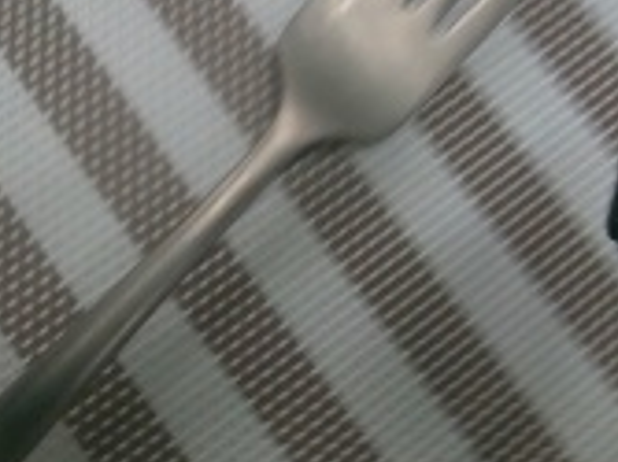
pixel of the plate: not in frame
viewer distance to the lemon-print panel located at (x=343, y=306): not in this picture
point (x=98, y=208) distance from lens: 4.6 in
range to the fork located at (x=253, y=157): 4.8 in
